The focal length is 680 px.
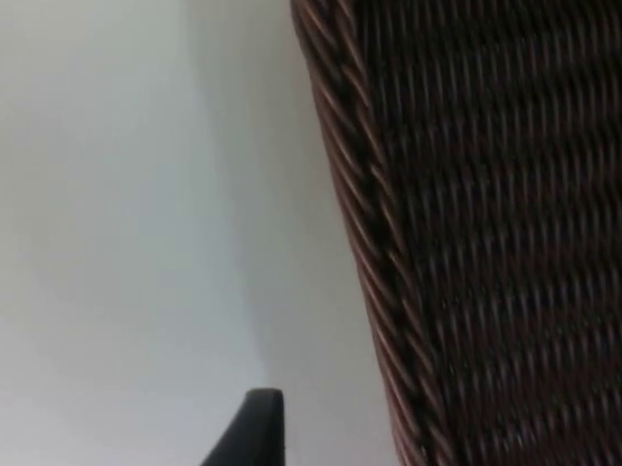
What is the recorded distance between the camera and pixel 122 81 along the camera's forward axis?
25.5 centimetres

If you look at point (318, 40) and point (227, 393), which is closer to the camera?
point (318, 40)

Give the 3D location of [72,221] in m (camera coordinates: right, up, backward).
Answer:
(-0.086, 0.004, -0.249)

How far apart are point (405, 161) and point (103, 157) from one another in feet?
0.366

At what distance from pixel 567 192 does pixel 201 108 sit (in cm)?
14.4

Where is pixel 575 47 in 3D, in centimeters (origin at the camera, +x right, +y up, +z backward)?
(10.3, 7.2, -27.2)

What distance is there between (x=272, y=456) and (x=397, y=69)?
169 mm

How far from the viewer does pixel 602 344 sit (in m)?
0.271

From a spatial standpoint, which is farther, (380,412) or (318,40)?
(380,412)

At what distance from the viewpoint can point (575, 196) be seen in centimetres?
27.0

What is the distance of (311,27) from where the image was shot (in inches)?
8.77

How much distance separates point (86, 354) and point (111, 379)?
0.013 m

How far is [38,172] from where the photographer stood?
248mm

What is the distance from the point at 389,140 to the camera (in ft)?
0.842

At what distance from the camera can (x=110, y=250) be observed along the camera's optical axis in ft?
0.822

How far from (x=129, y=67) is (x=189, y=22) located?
1.12 inches

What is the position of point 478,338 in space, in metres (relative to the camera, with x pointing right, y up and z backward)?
(0.064, -0.040, -0.262)

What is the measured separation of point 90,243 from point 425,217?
4.90 inches

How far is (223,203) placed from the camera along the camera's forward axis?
0.259m

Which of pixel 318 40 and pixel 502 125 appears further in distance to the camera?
pixel 502 125

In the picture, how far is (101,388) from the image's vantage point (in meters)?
0.247
